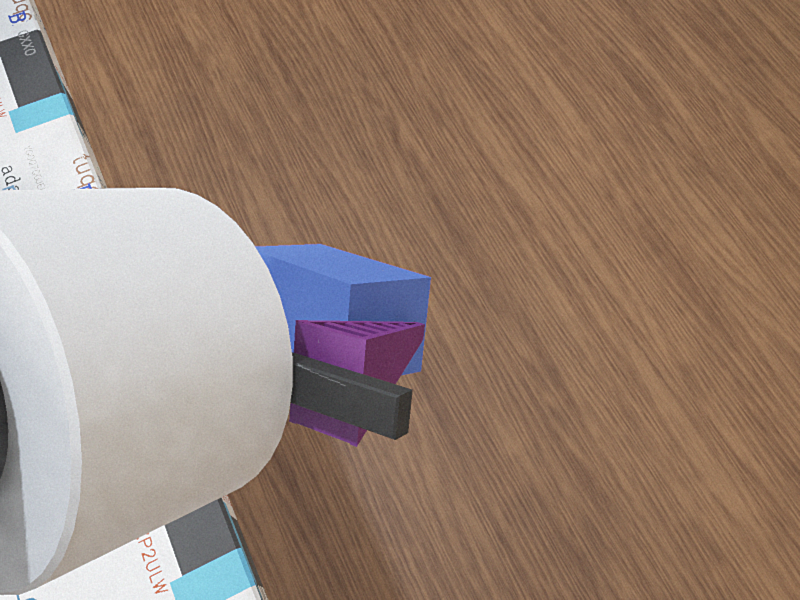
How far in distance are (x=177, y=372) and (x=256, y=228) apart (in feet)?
3.52

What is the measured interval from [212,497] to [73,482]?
0.04m

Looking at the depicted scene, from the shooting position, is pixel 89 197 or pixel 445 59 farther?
pixel 445 59

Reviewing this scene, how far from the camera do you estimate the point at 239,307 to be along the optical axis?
0.15 m

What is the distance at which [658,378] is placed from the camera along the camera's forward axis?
3.554 feet

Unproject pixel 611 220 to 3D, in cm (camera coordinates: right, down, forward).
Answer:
(34.8, -13.1, 119.6)

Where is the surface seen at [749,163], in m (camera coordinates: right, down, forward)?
(0.601, -0.235, 1.248)

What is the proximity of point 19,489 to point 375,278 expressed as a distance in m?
0.11

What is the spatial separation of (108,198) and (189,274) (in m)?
0.03

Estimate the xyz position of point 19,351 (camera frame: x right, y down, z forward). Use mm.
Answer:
(-63, 9, 121)

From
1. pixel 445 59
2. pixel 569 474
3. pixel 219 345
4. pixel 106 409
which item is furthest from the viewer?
pixel 445 59

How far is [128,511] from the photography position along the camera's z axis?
0.13 metres

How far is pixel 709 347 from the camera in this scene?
1.10 meters

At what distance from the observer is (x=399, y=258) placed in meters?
1.16

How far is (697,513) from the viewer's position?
1002 mm

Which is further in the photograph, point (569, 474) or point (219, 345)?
point (569, 474)

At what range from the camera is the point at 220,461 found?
14.9 cm

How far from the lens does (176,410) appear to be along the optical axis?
0.437ft

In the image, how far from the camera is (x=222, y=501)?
36.5cm

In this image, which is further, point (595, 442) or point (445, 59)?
point (445, 59)

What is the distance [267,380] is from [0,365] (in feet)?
0.16

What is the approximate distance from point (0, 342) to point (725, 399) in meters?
1.10

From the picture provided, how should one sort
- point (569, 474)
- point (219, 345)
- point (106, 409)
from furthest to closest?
1. point (569, 474)
2. point (219, 345)
3. point (106, 409)
